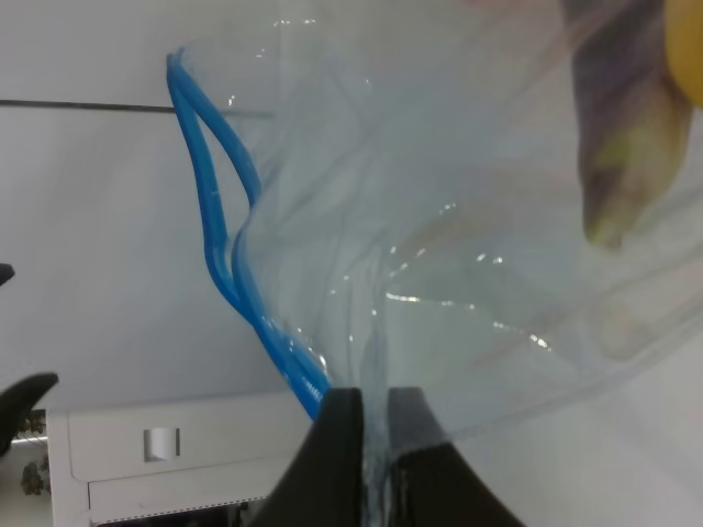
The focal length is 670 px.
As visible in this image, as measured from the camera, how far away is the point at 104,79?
1.928 feet

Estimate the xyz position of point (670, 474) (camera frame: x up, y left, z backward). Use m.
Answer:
(-0.079, -0.119, -0.253)

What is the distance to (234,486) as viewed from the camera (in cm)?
144.1

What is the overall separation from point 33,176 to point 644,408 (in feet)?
1.830

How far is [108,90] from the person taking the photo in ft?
1.945

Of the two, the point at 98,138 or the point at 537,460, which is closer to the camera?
the point at 537,460

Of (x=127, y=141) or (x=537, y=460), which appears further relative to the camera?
(x=127, y=141)

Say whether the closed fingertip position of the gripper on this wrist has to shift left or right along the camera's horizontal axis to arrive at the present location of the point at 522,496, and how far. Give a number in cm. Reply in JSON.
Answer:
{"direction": "right", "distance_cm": 8.2}

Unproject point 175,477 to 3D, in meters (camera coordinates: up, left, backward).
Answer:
(-0.440, 0.369, -1.394)

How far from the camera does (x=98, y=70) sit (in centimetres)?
58.3

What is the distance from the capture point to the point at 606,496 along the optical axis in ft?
0.939

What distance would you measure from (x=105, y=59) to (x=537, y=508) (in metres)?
0.490

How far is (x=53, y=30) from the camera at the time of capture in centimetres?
56.1

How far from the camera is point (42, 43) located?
564 mm

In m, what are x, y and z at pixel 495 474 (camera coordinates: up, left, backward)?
(-0.113, -0.076, -0.360)

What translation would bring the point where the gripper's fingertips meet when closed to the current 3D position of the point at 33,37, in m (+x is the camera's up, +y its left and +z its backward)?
(0.218, 0.269, -0.441)

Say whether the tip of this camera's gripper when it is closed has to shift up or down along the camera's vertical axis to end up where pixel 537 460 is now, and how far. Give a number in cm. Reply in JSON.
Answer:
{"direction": "down", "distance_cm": 6.6}

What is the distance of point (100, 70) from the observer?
0.583m

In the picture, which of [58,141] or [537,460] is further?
[58,141]

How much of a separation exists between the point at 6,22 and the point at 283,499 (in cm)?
58.9

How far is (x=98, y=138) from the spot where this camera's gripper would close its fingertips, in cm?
57.2

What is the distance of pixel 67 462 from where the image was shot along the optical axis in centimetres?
133.4

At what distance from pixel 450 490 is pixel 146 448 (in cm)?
137.7

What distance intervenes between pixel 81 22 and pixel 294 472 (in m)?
0.570

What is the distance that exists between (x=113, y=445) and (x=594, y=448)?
1.215 meters
